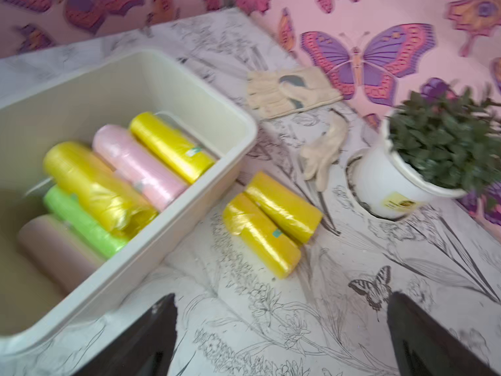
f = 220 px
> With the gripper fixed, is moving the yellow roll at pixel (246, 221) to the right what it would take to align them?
yes
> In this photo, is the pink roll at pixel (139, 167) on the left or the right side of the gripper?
left
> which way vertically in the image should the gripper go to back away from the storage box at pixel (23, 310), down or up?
up
